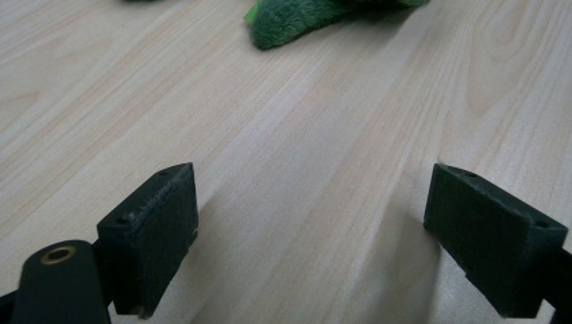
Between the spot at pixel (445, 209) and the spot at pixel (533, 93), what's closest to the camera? The spot at pixel (445, 209)
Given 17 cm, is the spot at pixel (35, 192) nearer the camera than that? Yes
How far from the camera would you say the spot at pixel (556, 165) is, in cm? 11.5 cm
